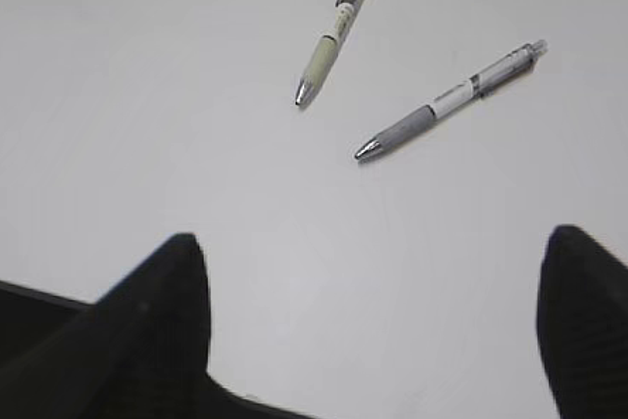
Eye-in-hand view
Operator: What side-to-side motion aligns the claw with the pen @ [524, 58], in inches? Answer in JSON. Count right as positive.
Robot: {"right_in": 3.8}
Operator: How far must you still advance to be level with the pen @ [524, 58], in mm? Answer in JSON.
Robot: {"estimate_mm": 304}
